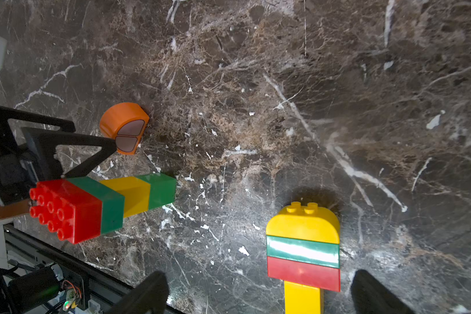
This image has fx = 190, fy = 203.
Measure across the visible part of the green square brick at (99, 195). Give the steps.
Physical size ≈ 6.3 cm
Opposite edges: (88, 177), (120, 227)
Apparent size = sqrt((120 - 88)^2 + (227 - 177)^2) = 59 px
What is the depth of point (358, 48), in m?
0.16
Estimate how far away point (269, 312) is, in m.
0.22
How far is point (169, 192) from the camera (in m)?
0.26
